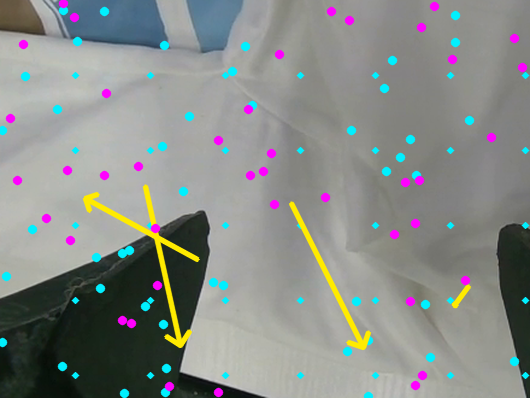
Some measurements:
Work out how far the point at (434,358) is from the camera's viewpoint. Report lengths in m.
I'd say 0.202 m.
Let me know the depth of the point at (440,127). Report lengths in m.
It's 0.171 m away.
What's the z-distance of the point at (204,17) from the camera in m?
About 0.197 m from the camera.
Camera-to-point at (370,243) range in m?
0.195 m.
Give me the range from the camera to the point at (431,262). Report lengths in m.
The point at (431,262) sits about 0.188 m away.
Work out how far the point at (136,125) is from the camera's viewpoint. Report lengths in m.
0.219 m from the camera.
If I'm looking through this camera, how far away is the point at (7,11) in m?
The depth is 0.230 m.
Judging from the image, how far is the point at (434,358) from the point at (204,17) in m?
0.159 m
